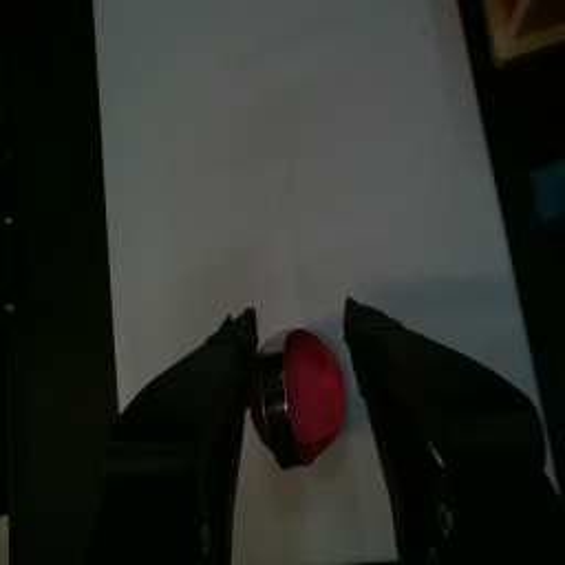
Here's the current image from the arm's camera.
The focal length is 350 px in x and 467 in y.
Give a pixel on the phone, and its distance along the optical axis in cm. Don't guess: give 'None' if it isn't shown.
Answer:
None
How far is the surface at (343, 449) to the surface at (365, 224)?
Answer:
~10.2 cm.
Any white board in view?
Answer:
Yes.
